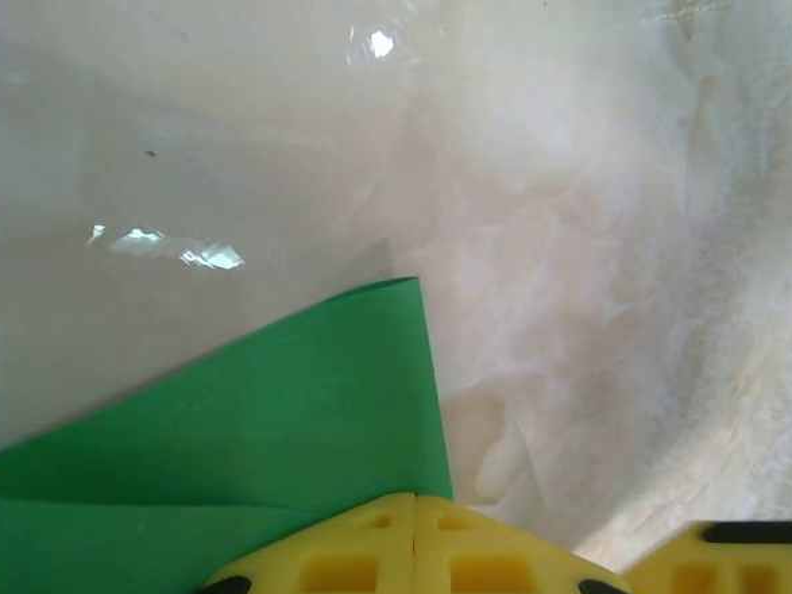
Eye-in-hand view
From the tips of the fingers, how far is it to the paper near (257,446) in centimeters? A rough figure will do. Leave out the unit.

4

